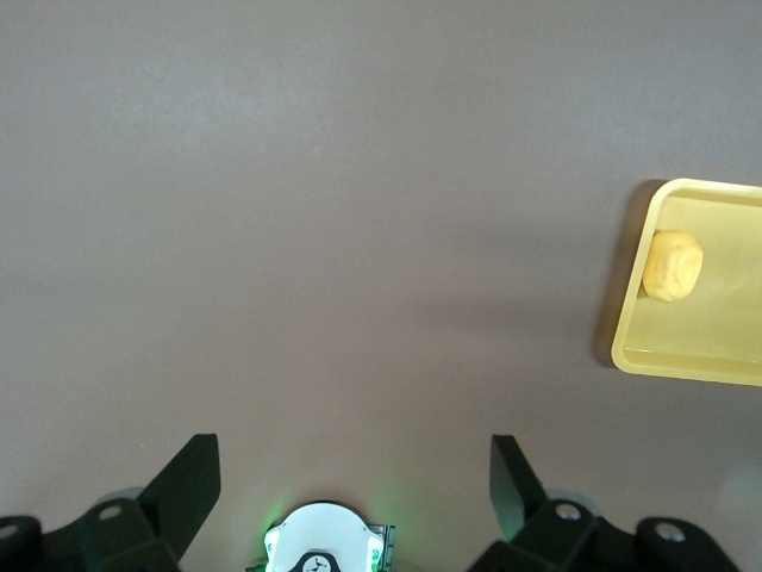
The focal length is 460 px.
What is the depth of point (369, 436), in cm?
68.8
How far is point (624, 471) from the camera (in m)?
0.696
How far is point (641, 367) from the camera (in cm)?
63.4
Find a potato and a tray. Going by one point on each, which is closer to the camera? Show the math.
Potato: pixel (675, 255), depth ≈ 56.5 cm
Tray: pixel (699, 336), depth ≈ 64.1 cm
Compare the depths: 56.5 < 64.1
Closer: potato
